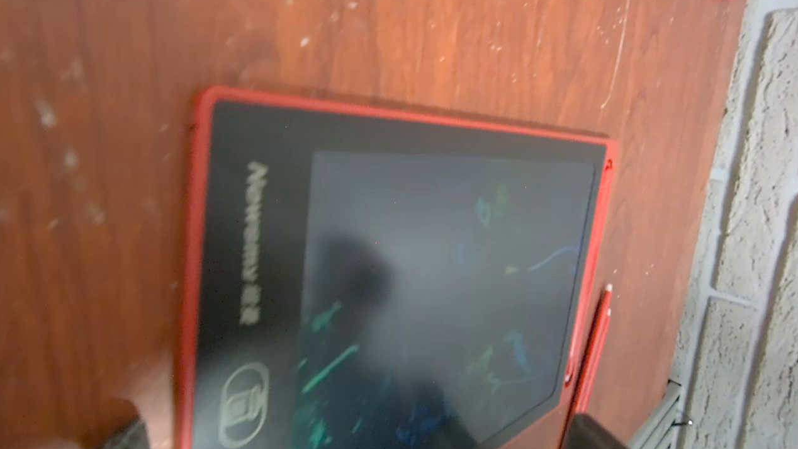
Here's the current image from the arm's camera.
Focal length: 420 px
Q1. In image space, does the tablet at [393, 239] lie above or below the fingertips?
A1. In the picture, the tablet at [393, 239] is above the fingertips.

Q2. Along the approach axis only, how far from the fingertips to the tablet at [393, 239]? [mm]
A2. Still 48 millimeters.

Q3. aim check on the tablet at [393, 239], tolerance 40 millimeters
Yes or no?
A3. yes

